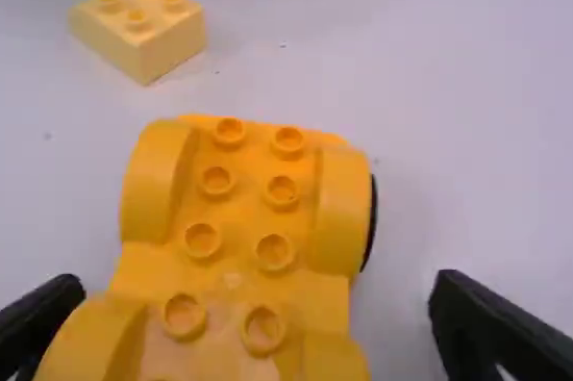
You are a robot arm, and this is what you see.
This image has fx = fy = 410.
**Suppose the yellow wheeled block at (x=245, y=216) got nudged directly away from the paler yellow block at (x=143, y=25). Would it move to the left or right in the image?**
right

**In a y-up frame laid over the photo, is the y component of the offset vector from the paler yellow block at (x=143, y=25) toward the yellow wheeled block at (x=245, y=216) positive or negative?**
negative

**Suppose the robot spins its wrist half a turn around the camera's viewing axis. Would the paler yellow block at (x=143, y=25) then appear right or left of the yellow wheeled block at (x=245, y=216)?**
right

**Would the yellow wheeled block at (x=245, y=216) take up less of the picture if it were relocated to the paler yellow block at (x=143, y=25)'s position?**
yes

